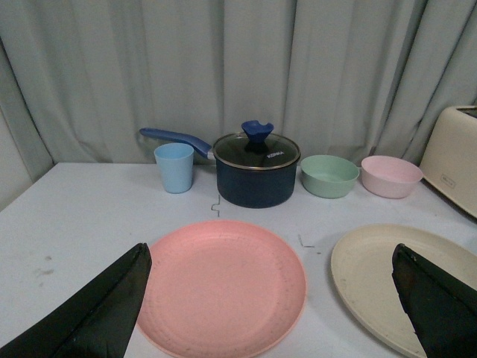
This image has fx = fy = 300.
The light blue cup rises 0.085 metres from the work surface.
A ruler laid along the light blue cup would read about 0.103 metres.
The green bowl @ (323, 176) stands 0.045 metres high.
